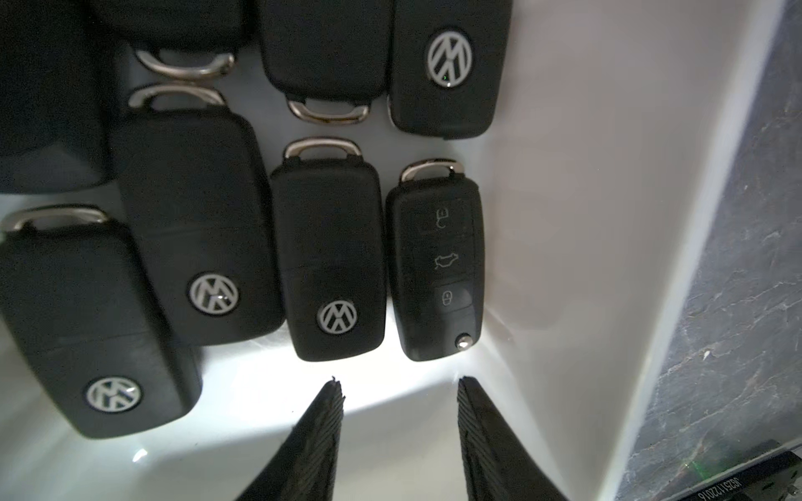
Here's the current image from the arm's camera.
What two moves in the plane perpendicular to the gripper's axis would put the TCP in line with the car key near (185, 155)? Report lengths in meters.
0.05 m to the left / 0.07 m up
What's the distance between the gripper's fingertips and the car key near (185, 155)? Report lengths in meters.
0.09 m
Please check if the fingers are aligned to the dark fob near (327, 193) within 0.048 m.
no
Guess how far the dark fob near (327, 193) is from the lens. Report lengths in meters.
0.08 m
